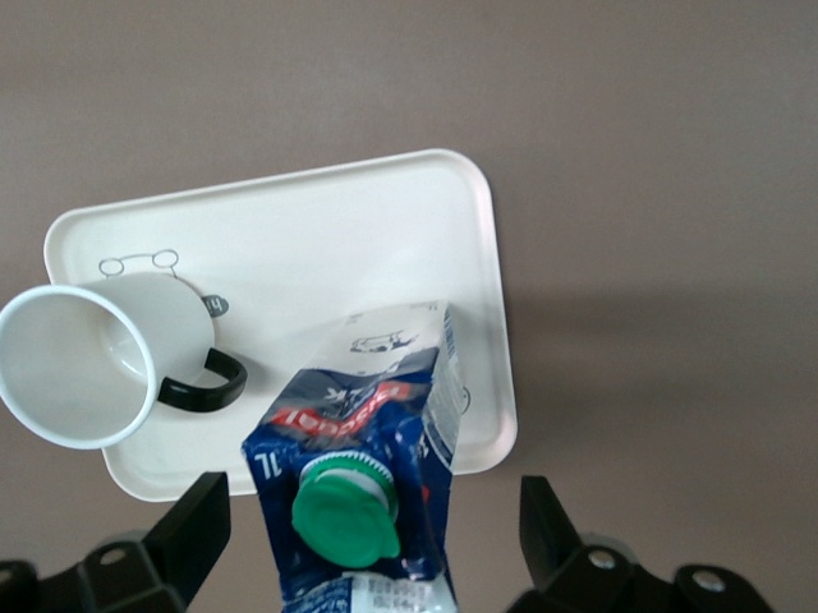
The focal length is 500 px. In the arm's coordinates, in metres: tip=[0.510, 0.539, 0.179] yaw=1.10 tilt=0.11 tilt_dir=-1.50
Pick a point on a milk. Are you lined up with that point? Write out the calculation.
Milk: pixel (364, 471)
Spot straight below the gripper: (379, 488)
Gap right in the image ~ -0.002 m
Gap up in the image ~ 0.013 m
Image right, in the arm's axes = (cos(yaw), sin(yaw)) = (cos(1.10), sin(1.10)) = (0.454, 0.891)
Image up, in the arm's axes = (-sin(yaw), cos(yaw)) = (-0.891, 0.454)
Move = gap right * image right + gap up * image up = -0.002 * (0.454, 0.891) + 0.013 * (-0.891, 0.454) = (-0.012, 0.004) m
Goal = tip + move = (0.510, 0.539) + (-0.012, 0.004) = (0.498, 0.543) m
Distance to move = sqrt((-0.012)**2 + 0.004**2) = 0.013 m
Lined up (within 0.02 m)? 0.013 < 0.02, so yes
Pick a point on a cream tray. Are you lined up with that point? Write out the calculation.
Cream tray: pixel (321, 236)
Spot straight below the gripper: (379, 488)
Gap right in the image ~ -0.064 m
Gap up in the image ~ 0.077 m
Image right, in the arm's axes = (cos(yaw), sin(yaw)) = (cos(1.10), sin(1.10)) = (0.454, 0.891)
Image up, in the arm's axes = (-sin(yaw), cos(yaw)) = (-0.891, 0.454)
Move = gap right * image right + gap up * image up = -0.064 * (0.454, 0.891) + 0.077 * (-0.891, 0.454) = (-0.098, -0.022) m
Goal = tip + move = (0.510, 0.539) + (-0.098, -0.022) = (0.412, 0.517) m
Distance to move = sqrt((-0.098)**2 + (-0.022)**2) = 0.100 m
Lined up (within 0.02 m)? 0.100 >= 0.02, so no
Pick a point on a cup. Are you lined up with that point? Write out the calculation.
Cup: pixel (81, 365)
Spot straight below the gripper: (379, 488)
Gap right in the image ~ -0.222 m
Gap up in the image ~ -0.004 m
Image right, in the arm's axes = (cos(yaw), sin(yaw)) = (cos(1.10), sin(1.10)) = (0.454, 0.891)
Image up, in the arm's axes = (-sin(yaw), cos(yaw)) = (-0.891, 0.454)
Move = gap right * image right + gap up * image up = -0.222 * (0.454, 0.891) + (-0.004) * (-0.891, 0.454) = (-0.097, -0.200) m
Goal = tip + move = (0.510, 0.539) + (-0.097, -0.200) = (0.413, 0.339) m
Distance to move = sqrt((-0.097)**2 + (-0.200)**2) = 0.222 m
Lined up (within 0.02 m)? 0.222 >= 0.02, so no
